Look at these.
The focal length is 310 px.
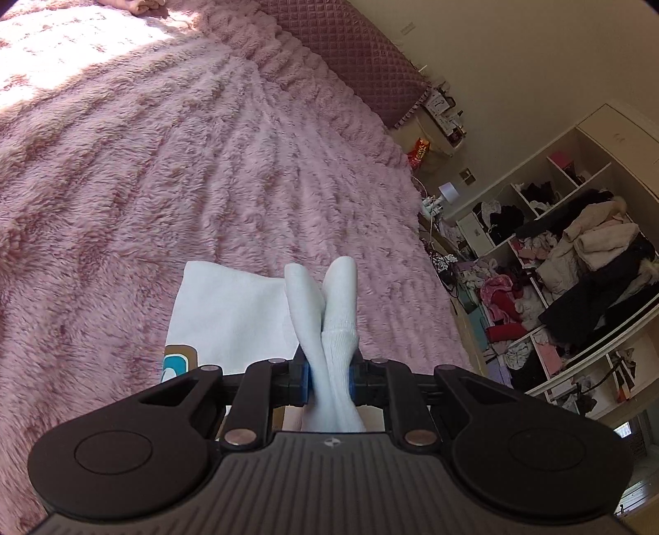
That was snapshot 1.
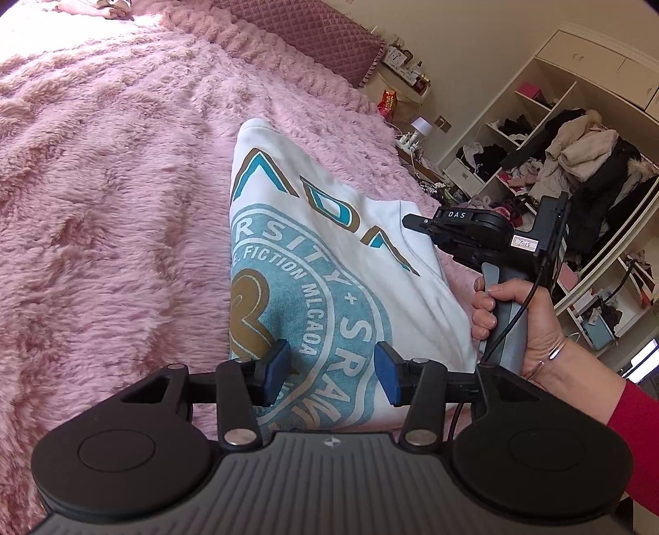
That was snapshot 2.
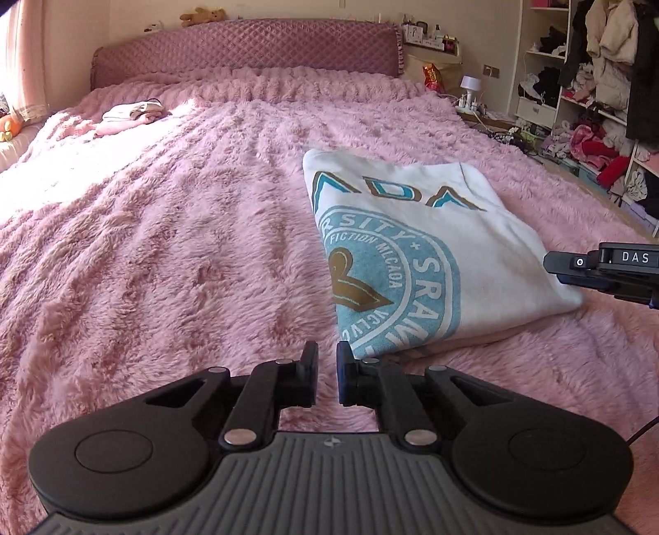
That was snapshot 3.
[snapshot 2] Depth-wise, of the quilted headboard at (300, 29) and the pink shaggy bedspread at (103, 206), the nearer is the pink shaggy bedspread.
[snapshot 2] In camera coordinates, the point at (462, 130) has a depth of 7.8 feet.
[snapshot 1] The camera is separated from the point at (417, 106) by 5.3 feet.
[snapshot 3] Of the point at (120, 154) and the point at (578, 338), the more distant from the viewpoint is the point at (120, 154).
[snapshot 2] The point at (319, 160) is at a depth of 1.6 feet.
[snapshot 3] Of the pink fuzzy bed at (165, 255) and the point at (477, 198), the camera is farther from the point at (477, 198).
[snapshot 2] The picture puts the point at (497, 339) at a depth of 0.8 feet.
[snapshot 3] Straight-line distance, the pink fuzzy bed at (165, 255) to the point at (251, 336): 0.5 feet.
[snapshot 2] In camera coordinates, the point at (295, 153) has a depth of 1.1 feet.
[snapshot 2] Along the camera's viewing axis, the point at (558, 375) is 0.7 feet out.
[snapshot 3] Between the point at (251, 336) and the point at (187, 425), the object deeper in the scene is the point at (251, 336).
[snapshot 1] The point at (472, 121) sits 6.3 feet from the camera.
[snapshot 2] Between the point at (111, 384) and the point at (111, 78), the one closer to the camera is the point at (111, 384).
